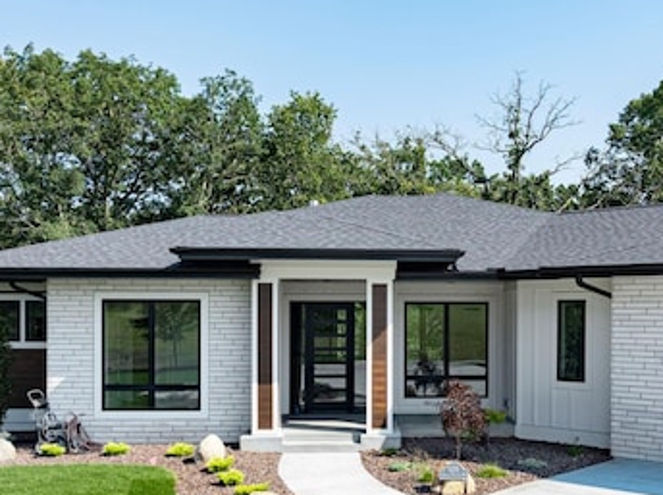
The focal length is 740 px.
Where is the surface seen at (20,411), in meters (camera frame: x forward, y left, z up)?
(14.93, 6.01, -3.22)

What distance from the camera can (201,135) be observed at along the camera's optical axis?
30.6 m

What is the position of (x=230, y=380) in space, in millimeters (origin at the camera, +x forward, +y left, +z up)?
(12921, 1731, -2307)

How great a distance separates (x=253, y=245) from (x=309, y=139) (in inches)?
768

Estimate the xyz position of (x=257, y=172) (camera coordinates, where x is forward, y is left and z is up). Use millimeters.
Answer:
(31191, 2941, 3002)

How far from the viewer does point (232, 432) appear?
12842 millimetres

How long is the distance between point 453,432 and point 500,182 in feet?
80.8

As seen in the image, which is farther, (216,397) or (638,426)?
(216,397)

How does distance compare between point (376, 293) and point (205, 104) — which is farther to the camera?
point (205, 104)

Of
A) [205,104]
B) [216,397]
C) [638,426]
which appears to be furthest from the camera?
[205,104]

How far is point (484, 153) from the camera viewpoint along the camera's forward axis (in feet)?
111

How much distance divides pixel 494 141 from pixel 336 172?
7.52 metres

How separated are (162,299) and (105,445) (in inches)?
103

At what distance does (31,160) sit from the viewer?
28.0 meters

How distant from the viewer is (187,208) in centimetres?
2921

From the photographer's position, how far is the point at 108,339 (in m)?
13.1

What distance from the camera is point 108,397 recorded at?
1309 cm

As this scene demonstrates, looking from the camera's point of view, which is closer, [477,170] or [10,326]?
[10,326]

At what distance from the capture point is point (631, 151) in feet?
117

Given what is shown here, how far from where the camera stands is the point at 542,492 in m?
8.87

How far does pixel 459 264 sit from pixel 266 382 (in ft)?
13.4

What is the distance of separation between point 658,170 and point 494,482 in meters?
26.9

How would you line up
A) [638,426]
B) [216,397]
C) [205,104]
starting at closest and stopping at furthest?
[638,426]
[216,397]
[205,104]
